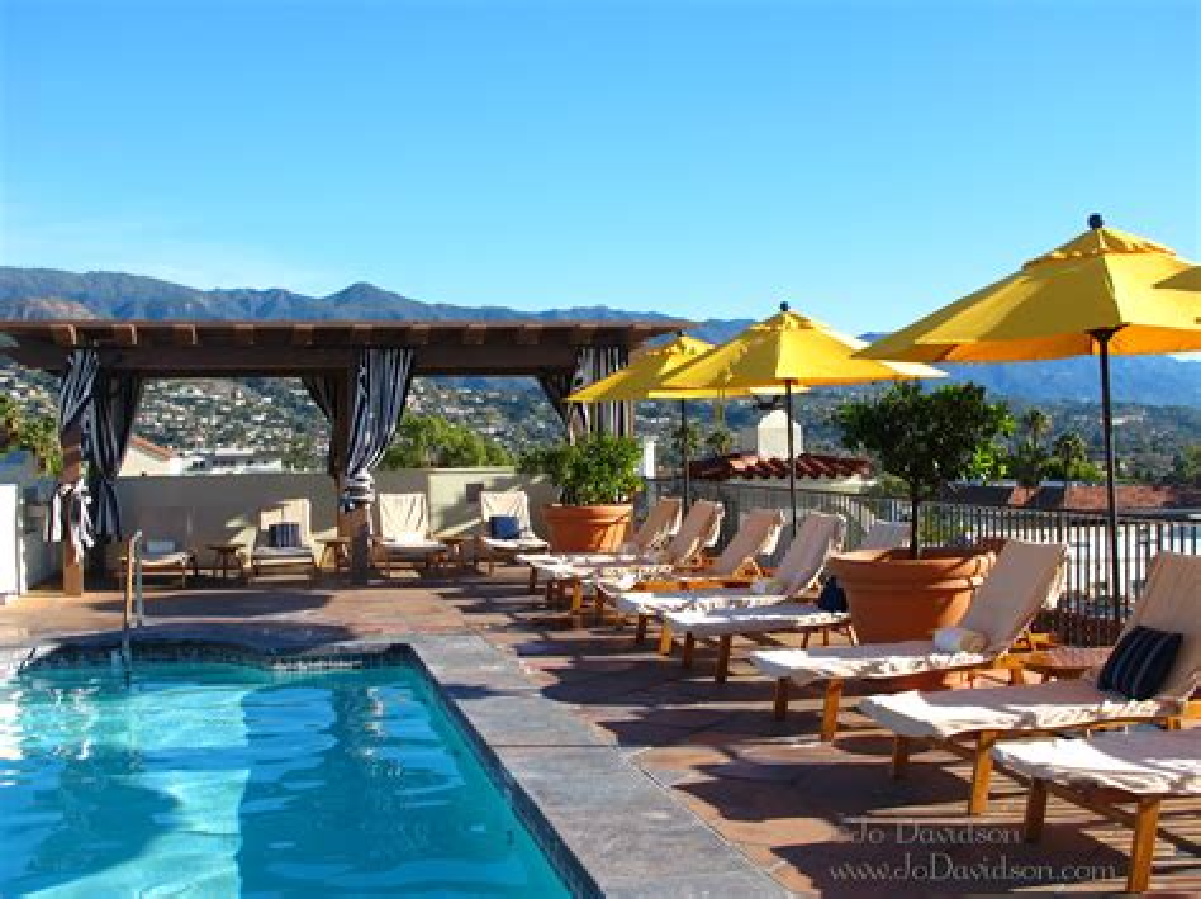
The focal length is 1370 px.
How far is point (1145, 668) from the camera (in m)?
5.379
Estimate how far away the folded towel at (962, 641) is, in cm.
644.5
